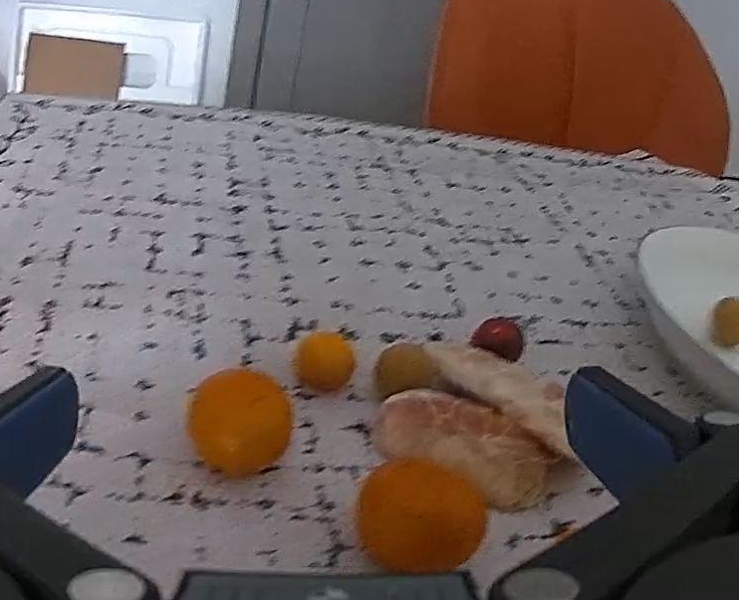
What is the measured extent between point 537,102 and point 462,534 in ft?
2.488

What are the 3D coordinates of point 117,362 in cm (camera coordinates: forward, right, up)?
(29.3, -10.3, -2.8)

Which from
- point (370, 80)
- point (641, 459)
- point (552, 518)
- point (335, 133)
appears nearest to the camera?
point (641, 459)

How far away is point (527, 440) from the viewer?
28.1 centimetres

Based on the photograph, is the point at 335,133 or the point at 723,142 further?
the point at 723,142

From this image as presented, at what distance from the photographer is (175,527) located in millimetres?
233

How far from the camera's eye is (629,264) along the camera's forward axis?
47.1 centimetres

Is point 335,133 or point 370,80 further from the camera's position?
point 370,80

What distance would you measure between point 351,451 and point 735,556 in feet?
0.746

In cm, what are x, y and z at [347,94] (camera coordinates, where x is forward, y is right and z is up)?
(182.9, -5.5, 52.1)

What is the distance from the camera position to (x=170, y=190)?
0.433 meters

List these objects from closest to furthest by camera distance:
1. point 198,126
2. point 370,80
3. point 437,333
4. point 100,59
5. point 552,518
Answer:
point 552,518
point 437,333
point 198,126
point 100,59
point 370,80

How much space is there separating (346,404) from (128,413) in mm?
89

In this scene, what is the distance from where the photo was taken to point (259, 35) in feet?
5.567

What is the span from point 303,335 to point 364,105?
1607 mm

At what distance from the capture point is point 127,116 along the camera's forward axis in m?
0.524

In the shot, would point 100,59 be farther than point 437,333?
Yes

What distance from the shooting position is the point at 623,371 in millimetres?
366

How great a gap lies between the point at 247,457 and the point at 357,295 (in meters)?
0.139

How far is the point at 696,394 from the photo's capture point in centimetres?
35.8

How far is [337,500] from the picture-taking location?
0.861 feet

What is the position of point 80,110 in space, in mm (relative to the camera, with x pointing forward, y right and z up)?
(515, -218, 139)

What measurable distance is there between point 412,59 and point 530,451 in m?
1.682
